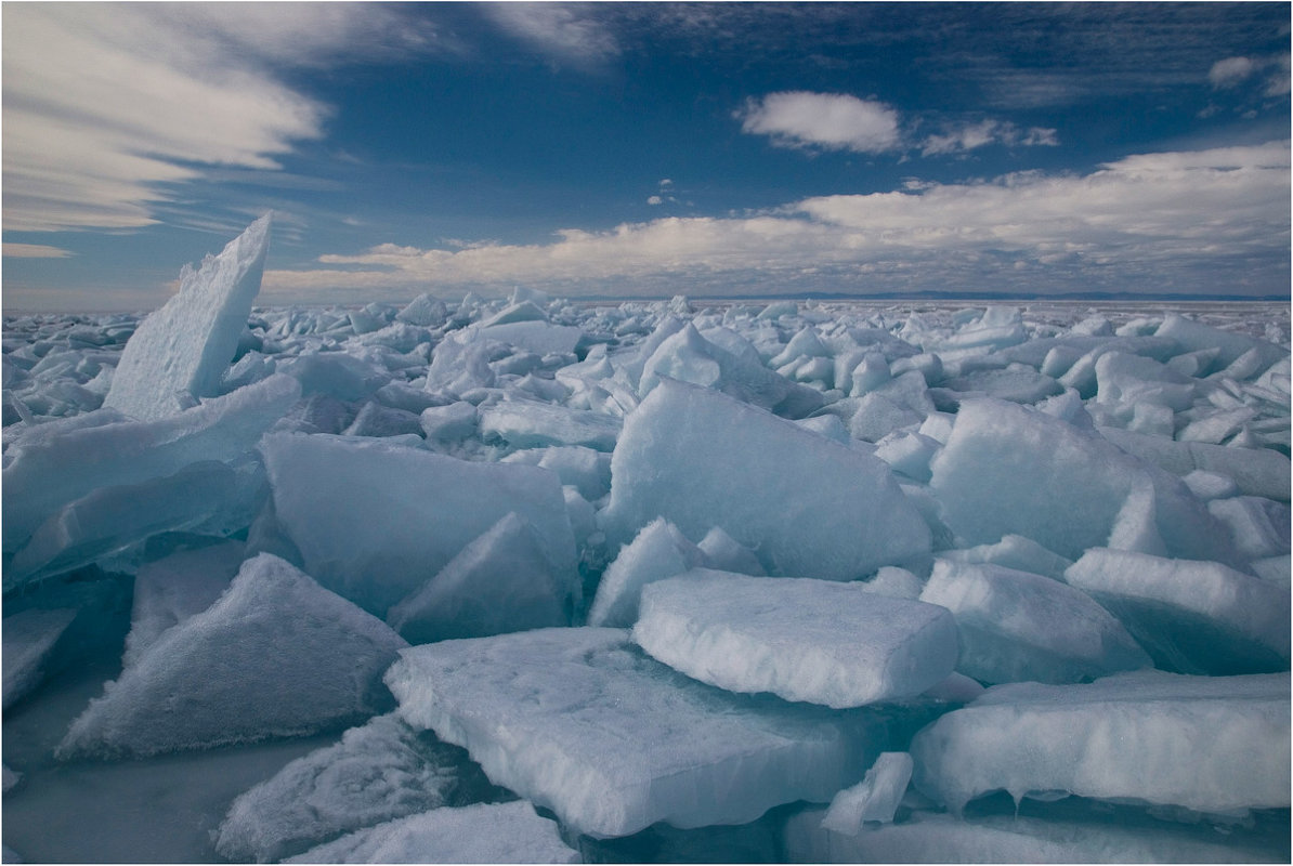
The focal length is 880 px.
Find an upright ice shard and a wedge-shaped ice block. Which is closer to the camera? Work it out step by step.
Upright ice shard: pixel (192, 332), depth ≈ 421.8 cm
Wedge-shaped ice block: pixel (627, 733), depth ≈ 194.4 cm
Comparison: 194.4 < 421.8
Closer to the camera: wedge-shaped ice block
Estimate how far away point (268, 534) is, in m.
2.964
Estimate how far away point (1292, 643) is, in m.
2.232
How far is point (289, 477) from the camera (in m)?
2.896
